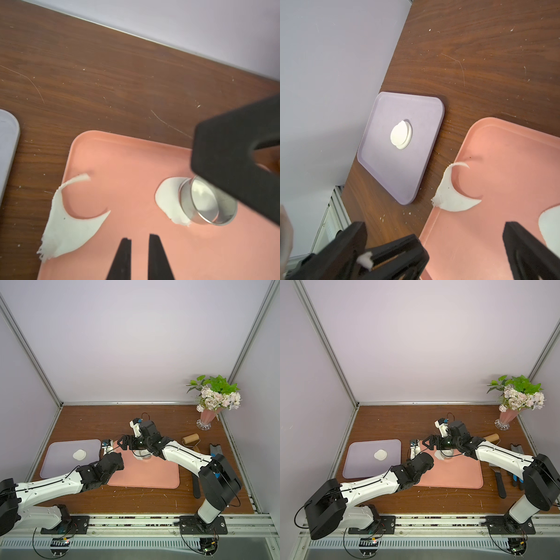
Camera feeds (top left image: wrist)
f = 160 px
> Distance the end effector must still advance to draw even with the salmon-pink tray at (150, 157)? Give it in m. Tell me briefly.
Looks like 0.167 metres.
> What is the projected distance from the fingertips to the ragged white scrap at (67, 230) along the approach direction? Give it in m. Tell me briefly.
0.059 metres from the fingertips.
> side-to-side offset of the salmon-pink tray at (150, 157) from fingertips
Give it in m. Tell me briefly.
Best guess: 0.031 metres to the right.
> Give the horizontal offset in the image from the fingertips to the ragged white scrap at (67, 230). Give it in m. Tell me briefly.
About 0.073 metres to the left.
